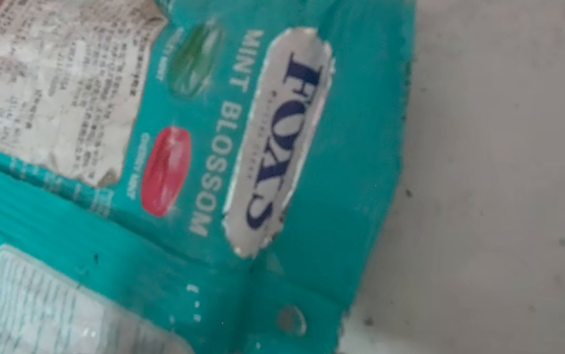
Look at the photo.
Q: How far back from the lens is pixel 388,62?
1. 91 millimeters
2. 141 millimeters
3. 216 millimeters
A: 1
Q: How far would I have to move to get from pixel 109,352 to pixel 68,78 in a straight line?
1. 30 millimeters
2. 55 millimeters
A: 2
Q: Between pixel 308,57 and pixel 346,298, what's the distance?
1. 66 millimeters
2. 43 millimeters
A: 2
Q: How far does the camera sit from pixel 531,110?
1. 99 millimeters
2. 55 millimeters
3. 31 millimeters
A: 1
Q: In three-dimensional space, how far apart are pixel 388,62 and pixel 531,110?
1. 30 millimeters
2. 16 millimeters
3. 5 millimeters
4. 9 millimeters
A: 1
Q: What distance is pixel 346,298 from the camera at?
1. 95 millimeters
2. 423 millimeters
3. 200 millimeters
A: 1
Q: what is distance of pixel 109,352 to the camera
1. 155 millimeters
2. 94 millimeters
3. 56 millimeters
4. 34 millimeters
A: 2
